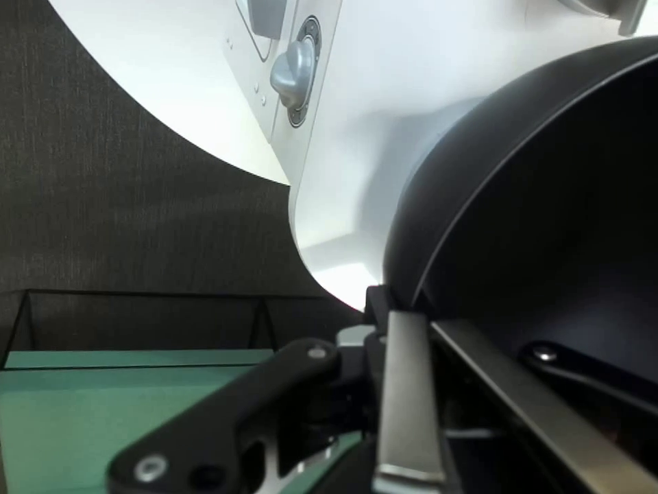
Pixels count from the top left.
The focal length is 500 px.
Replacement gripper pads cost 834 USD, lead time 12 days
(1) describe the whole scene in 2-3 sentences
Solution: A black gripper reaches in from the bottom, right by the rim of a large, dark, round bowl-like object on the right. Behind it is a white appliance with a grey knob on its side. The surface is dark grey and textured, and a green object with a thin black wire frame sits at the lower left.
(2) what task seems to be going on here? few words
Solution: Handling a dark bowl-like object
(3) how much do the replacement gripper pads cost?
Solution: The replacement gripper pads cost 834 USD.
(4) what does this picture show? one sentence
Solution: A wrist-view shot of a gripper at the rim of a dark bowl-like object, next to a white appliance with a knob.
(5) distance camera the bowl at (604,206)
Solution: 21 cm
